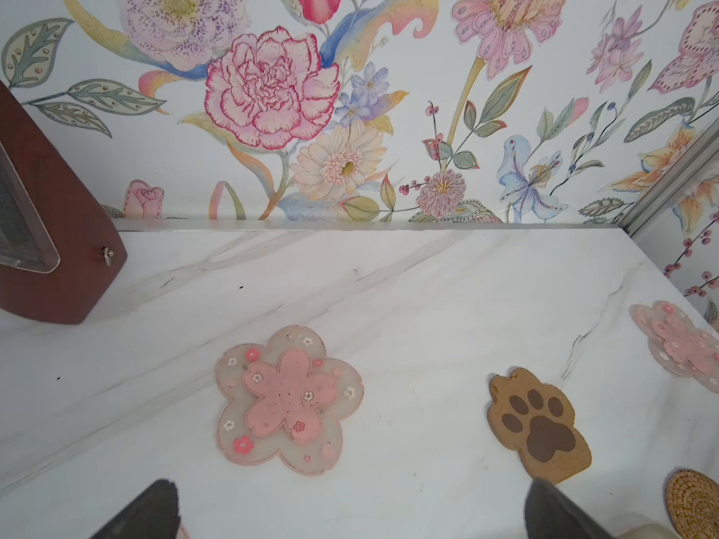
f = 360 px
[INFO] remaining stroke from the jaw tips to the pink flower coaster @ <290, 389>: 23.6 cm.
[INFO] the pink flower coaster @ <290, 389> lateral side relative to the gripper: Left.
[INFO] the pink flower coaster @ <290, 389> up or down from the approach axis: Down.
